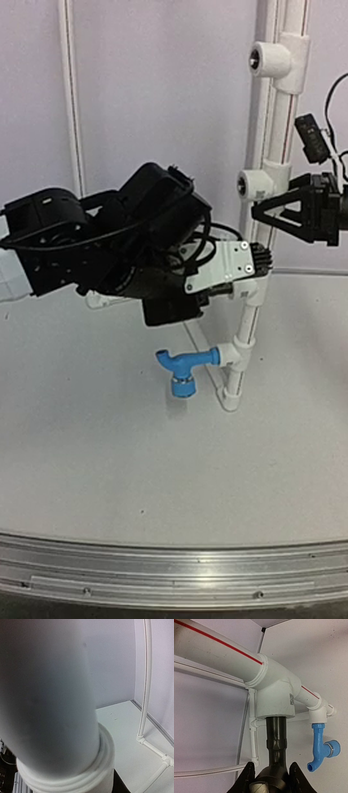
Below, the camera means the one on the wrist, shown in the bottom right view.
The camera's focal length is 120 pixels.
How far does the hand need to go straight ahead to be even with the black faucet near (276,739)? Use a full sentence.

Measured along the approach axis, the fingertips are short of the black faucet near (276,739) by 2.1 cm.

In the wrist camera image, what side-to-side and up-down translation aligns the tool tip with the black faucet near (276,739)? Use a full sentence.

Aligning the claw with the black faucet near (276,739) in the gripper's own frame takes 0.2 cm right and 1.3 cm up.

